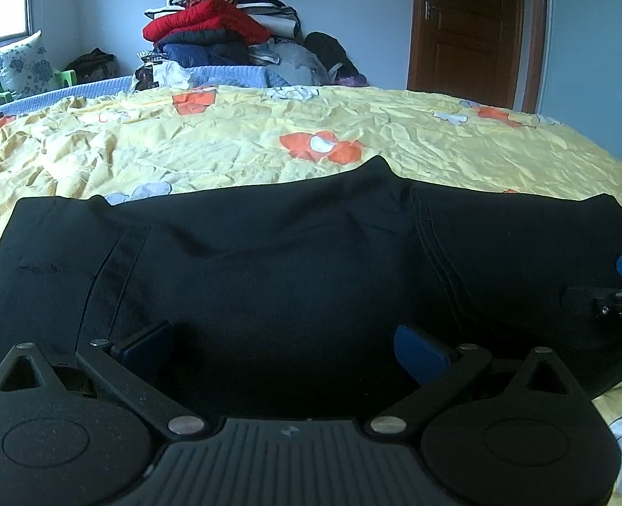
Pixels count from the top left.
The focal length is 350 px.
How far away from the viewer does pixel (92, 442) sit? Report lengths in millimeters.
47 mm
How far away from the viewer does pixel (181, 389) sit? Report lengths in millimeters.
126 mm
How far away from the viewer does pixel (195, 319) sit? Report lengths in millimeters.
153 mm
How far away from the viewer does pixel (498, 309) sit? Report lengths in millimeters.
167 mm
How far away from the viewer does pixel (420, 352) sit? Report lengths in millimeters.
117 mm
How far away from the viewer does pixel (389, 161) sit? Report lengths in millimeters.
339 mm
